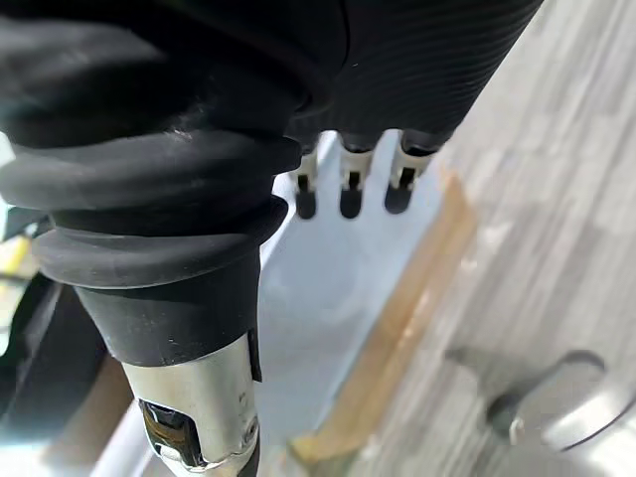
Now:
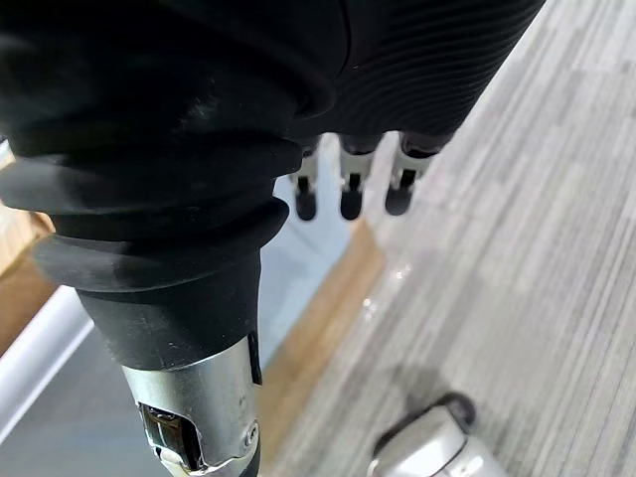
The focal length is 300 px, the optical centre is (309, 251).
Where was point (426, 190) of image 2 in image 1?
[519, 136]
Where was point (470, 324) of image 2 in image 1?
[591, 277]
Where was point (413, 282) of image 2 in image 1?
[514, 239]
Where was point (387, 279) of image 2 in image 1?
[482, 239]
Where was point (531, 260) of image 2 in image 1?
out of view
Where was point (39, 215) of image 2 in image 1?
hidden
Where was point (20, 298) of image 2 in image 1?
hidden
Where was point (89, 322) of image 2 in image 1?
hidden
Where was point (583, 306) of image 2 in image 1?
out of view
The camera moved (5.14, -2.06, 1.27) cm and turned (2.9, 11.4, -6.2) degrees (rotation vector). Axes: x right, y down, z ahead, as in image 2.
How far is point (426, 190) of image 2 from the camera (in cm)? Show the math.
Same point in image 1: (519, 136)
Lens distortion: small
With the camera's turn undone = (519, 136) rotated by (-2.9, -11.4, 6.2) degrees = (446, 182)
Disparity in x = 446 − 426 = 20 px
Pixels from centre = 446 − 309 = 137 px
Depth = (focal length × move right − pixels from centre × move ahead) ÷ disparity = (300 × 5.14 − 137 × 1.27) ÷ 20 = (1542 − 173.99) ÷ 20 = 1368.01 ÷ 20 = 68.4 cm
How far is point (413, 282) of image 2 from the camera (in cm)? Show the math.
Same point in image 1: (514, 239)
Lens distortion: small
With the camera's turn undone = (514, 239) rotated by (-2.9, -11.4, 6.2) degrees = (436, 272)
Disparity in x = 436 − 413 = 23 px
Pixels from centre = 436 − 309 = 127 px
Depth = (focal length × move right − pixels from centre × move ahead) ÷ disparity = (300 × 5.14 − 127 × 1.27) ÷ 23 = (1542 − 161.29) ÷ 23 = 1380.71 ÷ 23 = 60.0 cm
